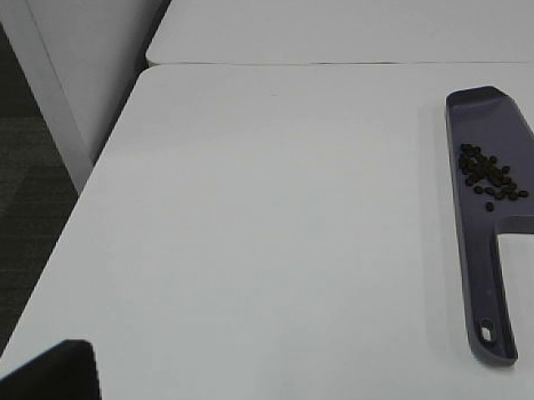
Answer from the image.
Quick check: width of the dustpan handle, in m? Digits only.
0.029
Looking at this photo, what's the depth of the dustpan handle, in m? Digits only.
0.419
